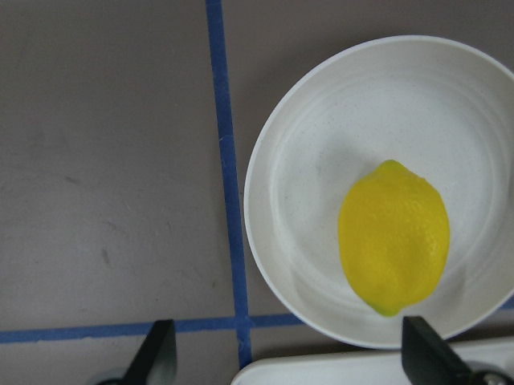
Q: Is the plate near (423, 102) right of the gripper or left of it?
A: My answer: right.
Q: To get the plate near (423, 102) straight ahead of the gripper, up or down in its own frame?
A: The gripper should go up.
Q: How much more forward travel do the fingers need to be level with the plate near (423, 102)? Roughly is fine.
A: About 10 cm along the axis.
